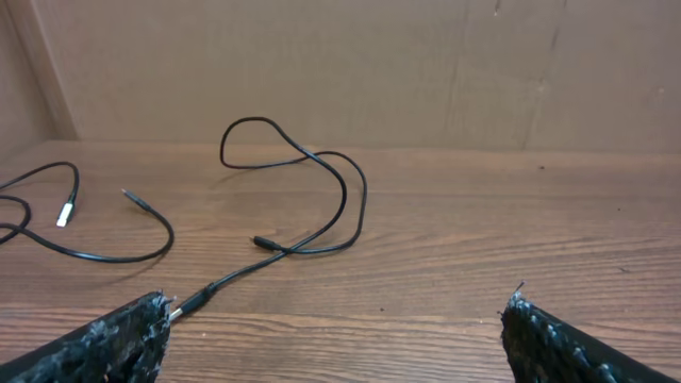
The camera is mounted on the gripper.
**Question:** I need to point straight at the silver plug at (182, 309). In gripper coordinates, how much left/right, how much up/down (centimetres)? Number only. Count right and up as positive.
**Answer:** [-13.6, -14.8]

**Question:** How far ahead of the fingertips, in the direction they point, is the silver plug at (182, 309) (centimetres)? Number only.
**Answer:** 15.0

